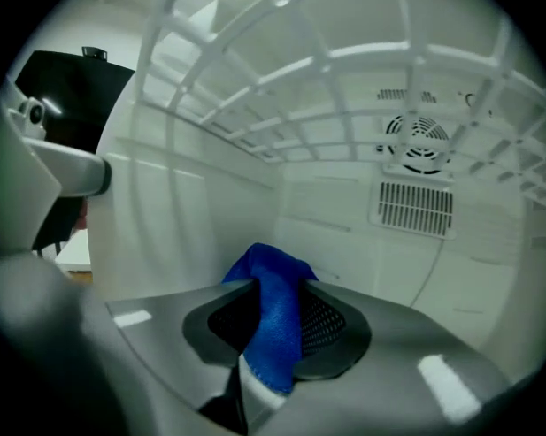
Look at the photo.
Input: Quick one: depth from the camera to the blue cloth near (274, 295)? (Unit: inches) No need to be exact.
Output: 4 inches from the camera.
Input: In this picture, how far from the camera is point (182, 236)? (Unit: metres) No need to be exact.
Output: It's roughly 0.10 metres from the lens.
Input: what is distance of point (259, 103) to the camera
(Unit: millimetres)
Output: The camera is 133 millimetres from point (259, 103).
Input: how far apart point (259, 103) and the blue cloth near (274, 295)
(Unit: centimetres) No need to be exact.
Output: Approximately 20 centimetres.
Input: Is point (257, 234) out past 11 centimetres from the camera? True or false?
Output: true
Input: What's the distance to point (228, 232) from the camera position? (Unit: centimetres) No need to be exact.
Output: Approximately 14 centimetres.
